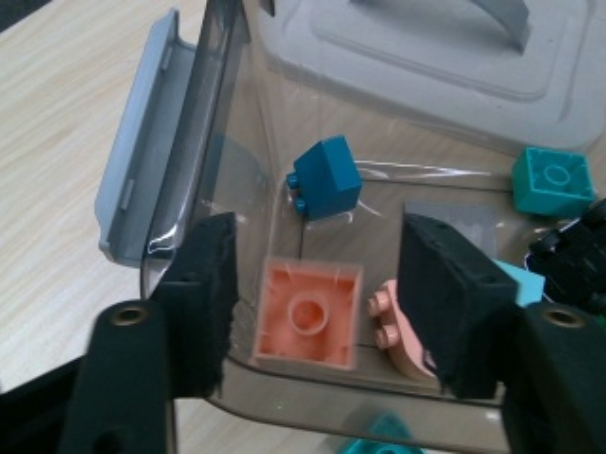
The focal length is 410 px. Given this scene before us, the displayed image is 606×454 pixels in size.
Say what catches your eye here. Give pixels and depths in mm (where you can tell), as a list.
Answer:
- orange brick (305, 314)
- pink brick (400, 328)
- blue brick (328, 176): 216 mm
- teal brick (552, 180): 228 mm

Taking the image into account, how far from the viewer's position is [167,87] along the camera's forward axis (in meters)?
0.14

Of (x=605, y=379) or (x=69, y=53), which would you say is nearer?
(x=605, y=379)

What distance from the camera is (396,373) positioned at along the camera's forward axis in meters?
0.21

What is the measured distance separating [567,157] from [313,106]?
153 millimetres

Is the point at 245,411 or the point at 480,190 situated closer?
the point at 245,411

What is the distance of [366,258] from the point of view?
236mm

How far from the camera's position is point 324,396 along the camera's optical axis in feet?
0.30

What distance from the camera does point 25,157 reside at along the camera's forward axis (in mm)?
261

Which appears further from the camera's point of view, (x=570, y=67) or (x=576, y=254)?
(x=570, y=67)

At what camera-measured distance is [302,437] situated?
202 millimetres

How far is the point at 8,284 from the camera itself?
22.9 centimetres

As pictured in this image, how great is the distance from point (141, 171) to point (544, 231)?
225mm

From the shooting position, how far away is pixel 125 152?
0.12 metres

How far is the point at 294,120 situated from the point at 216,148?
0.509 feet

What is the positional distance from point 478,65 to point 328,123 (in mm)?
109

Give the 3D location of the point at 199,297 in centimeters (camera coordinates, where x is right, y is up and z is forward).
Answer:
(-1.8, -1.2, 7.0)

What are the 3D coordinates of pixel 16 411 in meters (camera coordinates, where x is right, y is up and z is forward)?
(-0.043, -0.028, 0.059)
